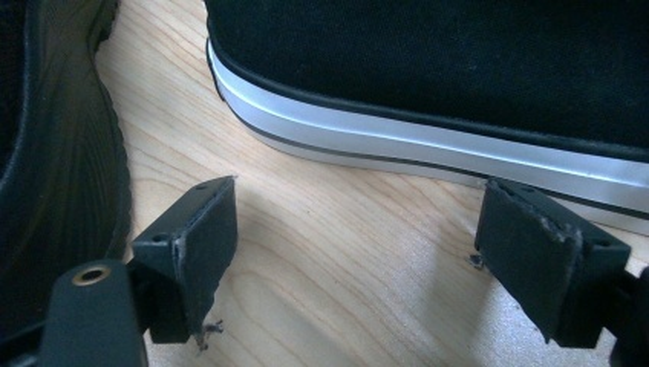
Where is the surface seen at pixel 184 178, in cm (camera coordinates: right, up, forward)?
(-4.8, 0.2, 11.5)

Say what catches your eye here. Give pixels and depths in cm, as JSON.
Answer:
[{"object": "sneaker", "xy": [427, 115], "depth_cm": 8.5}]

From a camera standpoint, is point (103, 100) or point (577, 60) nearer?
point (577, 60)

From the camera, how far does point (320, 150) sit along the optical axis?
105 mm

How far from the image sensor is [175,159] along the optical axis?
11.8cm

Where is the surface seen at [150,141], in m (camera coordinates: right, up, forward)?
(-0.064, 0.015, 0.122)

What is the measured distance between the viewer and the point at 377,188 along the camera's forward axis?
0.111m

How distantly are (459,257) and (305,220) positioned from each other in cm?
4.8

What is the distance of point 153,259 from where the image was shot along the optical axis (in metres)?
0.061

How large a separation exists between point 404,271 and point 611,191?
0.059 m

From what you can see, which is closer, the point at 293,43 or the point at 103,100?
the point at 293,43

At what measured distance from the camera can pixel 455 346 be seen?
0.088 metres

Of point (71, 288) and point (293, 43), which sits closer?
point (71, 288)

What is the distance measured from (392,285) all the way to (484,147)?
0.151 ft

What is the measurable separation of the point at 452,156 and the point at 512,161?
0.050 feet

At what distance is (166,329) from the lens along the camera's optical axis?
0.065m

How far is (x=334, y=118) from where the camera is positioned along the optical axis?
9.1 centimetres

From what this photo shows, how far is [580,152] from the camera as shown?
83mm
